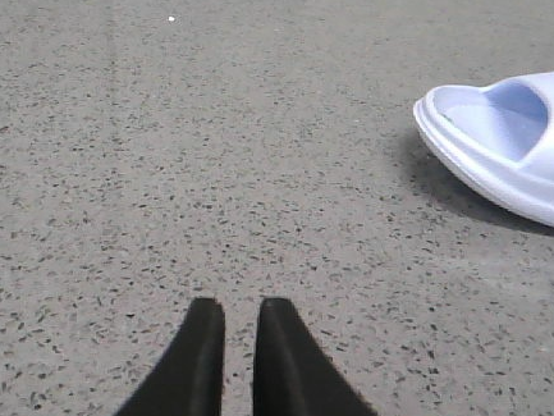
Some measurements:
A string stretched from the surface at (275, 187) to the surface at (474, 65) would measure 22.2 cm.
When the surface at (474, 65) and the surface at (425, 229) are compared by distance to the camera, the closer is the surface at (425, 229).
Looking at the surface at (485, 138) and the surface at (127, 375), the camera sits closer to the surface at (127, 375).
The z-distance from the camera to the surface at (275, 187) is 26.7 cm.
